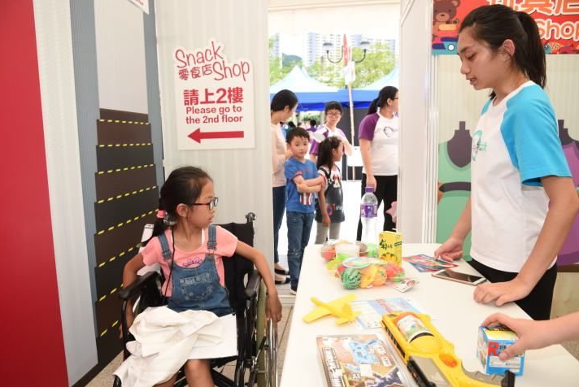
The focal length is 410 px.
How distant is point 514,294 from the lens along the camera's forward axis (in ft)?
3.43

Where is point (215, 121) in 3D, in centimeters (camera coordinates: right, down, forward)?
(-51, -49, 282)

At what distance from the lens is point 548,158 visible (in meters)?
1.02

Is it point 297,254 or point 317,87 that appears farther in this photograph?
point 317,87

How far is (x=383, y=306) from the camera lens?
1118mm

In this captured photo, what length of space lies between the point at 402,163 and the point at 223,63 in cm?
164

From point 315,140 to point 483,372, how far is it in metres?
3.68

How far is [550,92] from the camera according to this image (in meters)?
2.48

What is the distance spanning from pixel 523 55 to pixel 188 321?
1.34 meters

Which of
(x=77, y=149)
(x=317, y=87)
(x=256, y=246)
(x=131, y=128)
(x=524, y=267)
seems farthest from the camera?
(x=317, y=87)

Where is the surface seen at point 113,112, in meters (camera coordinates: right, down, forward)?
(-0.99, -0.45, 2.30)

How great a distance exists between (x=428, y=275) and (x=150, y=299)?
1133mm

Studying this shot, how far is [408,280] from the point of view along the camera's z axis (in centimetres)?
127

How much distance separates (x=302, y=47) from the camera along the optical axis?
15.7 metres

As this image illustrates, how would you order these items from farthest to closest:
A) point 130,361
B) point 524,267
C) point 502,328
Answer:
point 130,361 > point 524,267 > point 502,328

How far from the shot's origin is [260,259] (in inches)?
69.1

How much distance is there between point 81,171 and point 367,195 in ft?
7.51

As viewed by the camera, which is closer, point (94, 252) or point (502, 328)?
point (502, 328)

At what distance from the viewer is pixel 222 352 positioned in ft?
4.75

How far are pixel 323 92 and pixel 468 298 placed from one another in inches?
299

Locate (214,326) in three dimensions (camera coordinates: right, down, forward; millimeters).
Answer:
(-287, 507, 1558)

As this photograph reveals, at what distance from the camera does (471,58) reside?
121 centimetres

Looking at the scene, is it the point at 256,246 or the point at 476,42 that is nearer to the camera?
the point at 476,42
